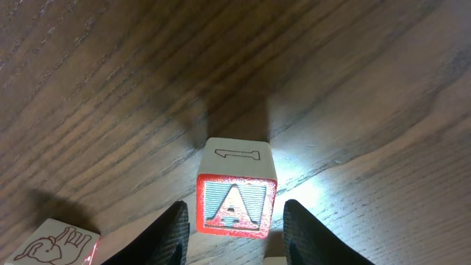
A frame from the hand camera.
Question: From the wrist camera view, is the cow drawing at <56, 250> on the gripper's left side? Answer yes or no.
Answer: yes

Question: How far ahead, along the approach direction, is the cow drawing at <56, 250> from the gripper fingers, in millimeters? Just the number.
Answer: 14

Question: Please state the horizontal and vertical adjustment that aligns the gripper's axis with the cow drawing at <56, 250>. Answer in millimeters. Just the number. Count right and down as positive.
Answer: [-92, 37]

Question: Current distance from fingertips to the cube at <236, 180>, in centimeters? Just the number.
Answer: 2

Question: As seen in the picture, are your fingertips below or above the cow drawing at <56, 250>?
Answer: above

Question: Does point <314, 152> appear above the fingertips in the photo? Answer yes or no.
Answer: yes

